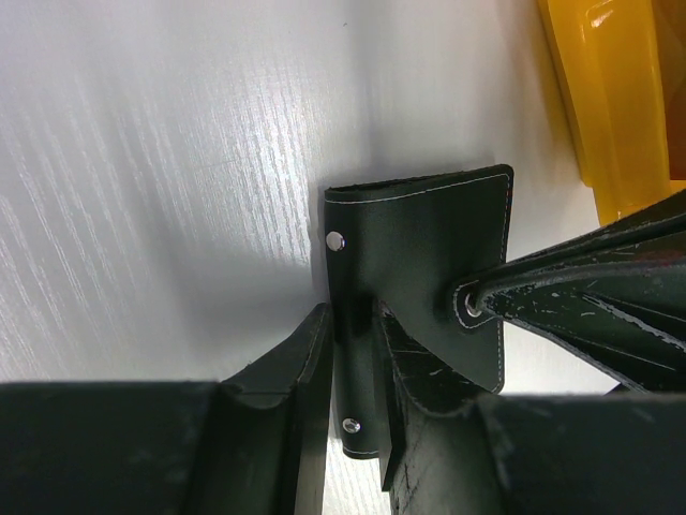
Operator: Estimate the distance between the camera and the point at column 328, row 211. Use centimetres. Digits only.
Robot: 13.6
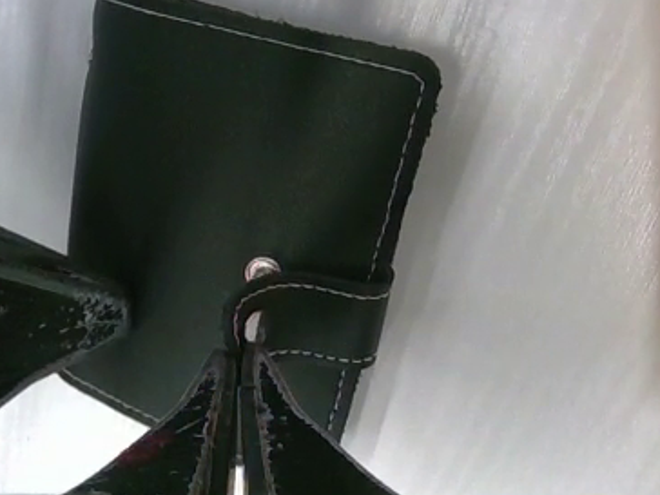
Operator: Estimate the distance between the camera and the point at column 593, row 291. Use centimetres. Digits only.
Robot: 15.2
